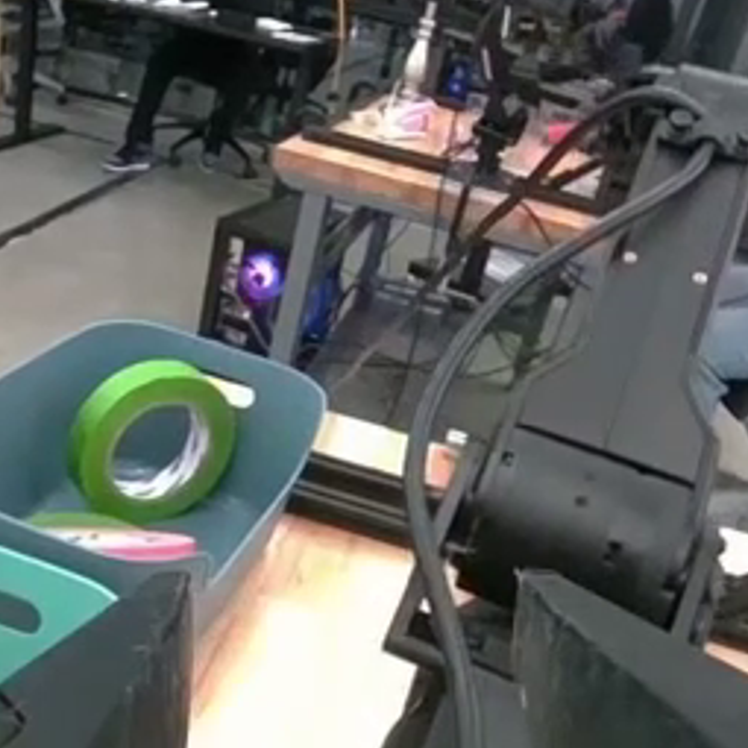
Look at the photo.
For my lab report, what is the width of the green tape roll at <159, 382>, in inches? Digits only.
4.6

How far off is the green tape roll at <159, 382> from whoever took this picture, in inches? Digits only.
25.0

